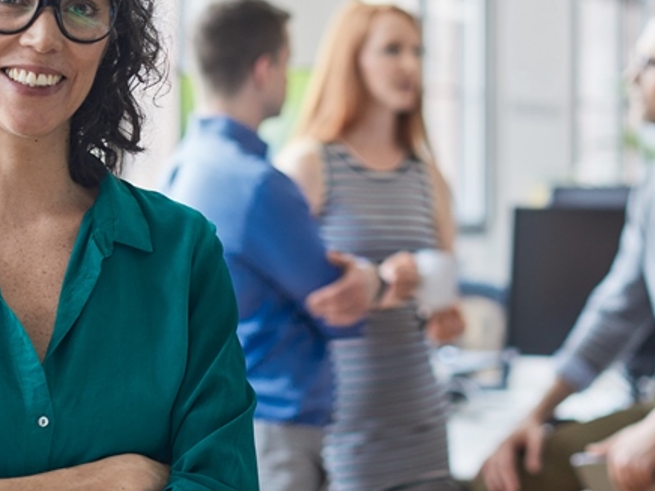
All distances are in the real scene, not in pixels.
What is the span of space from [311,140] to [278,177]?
0.37 m

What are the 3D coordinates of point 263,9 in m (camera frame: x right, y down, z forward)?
(-0.12, -0.46, 3.05)

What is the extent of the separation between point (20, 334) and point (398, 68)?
172cm

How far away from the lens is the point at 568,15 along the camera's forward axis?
9828 mm

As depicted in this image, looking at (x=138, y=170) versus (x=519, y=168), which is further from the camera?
(x=519, y=168)

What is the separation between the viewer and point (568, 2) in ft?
32.1

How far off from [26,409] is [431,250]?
1.80m

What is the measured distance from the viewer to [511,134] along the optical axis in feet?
30.9

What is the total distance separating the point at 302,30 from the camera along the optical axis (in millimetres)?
7041

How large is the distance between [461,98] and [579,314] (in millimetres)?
4957

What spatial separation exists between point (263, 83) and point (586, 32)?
7988 mm

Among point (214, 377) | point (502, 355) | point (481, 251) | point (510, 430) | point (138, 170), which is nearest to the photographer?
point (214, 377)

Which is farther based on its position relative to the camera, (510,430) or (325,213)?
(510,430)

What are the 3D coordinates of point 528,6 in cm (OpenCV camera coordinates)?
(123, -147, 959)

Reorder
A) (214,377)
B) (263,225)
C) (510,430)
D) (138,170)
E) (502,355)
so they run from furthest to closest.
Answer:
(138,170) → (502,355) → (510,430) → (263,225) → (214,377)

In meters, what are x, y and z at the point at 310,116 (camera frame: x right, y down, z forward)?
(-0.04, -0.27, 3.26)

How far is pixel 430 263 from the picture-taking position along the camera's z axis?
306cm

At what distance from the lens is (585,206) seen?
14.4 ft

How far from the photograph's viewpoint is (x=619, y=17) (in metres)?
11.3

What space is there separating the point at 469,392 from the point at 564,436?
1.10 metres

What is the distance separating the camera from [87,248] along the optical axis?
1.63 meters

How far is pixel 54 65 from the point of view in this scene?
161 centimetres
